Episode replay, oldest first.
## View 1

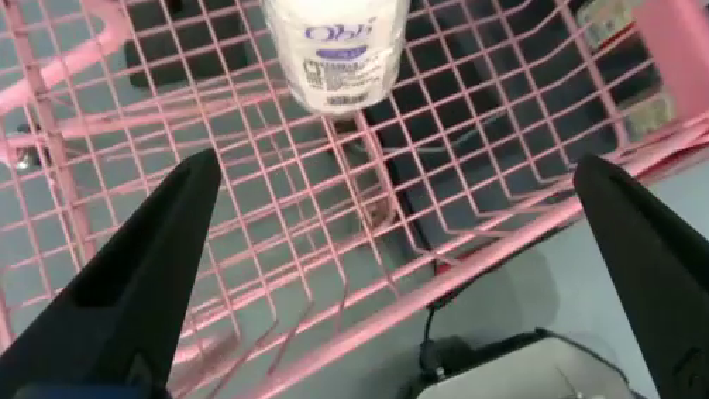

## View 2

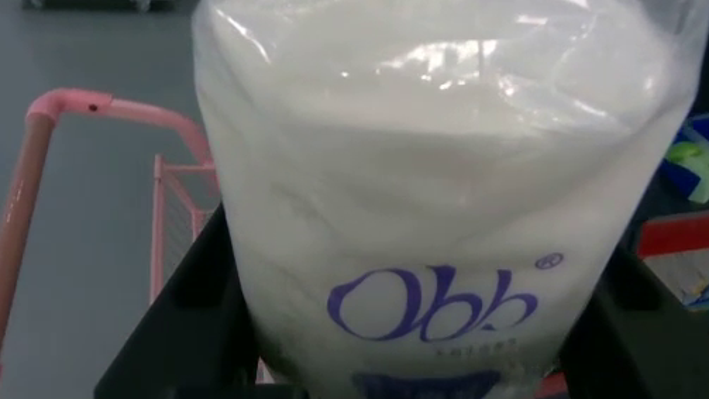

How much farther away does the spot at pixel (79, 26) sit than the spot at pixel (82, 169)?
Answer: around 57.4 centimeters
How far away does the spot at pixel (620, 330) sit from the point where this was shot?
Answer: around 8.4 centimeters
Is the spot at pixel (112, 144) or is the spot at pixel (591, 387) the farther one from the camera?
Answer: the spot at pixel (112, 144)
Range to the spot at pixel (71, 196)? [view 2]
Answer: around 160.9 centimeters
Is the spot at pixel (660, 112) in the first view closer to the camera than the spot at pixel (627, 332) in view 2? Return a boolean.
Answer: false
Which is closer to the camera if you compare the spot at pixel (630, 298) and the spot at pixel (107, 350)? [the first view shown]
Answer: the spot at pixel (107, 350)
